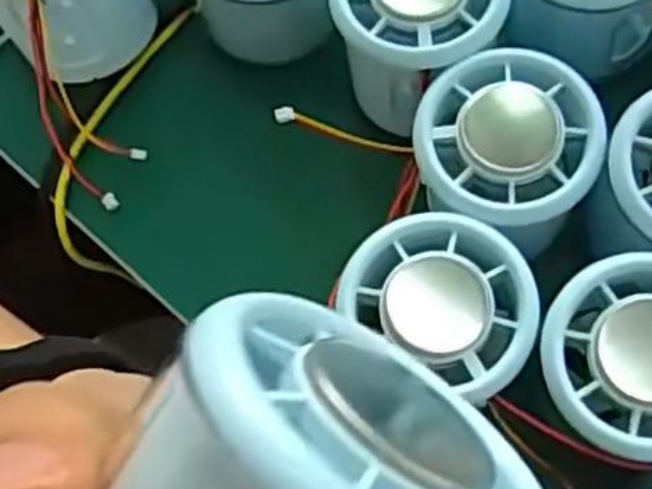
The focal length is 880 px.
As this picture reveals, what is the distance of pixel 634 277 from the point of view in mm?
240

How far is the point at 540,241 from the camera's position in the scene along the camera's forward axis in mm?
290

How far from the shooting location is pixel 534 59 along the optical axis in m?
0.267

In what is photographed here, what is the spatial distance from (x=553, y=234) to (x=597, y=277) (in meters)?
0.048

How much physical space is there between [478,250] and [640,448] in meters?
0.071

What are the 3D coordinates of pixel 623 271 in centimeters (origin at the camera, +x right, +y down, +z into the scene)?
(8.4, 0.8, 24.0)

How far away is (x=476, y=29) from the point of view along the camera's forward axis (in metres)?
0.270

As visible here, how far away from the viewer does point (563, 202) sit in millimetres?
254

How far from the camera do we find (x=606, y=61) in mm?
308

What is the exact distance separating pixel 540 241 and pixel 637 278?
5.4 centimetres

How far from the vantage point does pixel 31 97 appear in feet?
1.151

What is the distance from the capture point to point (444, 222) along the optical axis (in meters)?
0.256

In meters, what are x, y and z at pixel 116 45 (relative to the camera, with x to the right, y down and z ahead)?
(-0.074, -0.071, 0.326)

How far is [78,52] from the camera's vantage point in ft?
1.051

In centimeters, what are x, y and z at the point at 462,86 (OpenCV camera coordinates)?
(4.2, -4.8, 26.8)
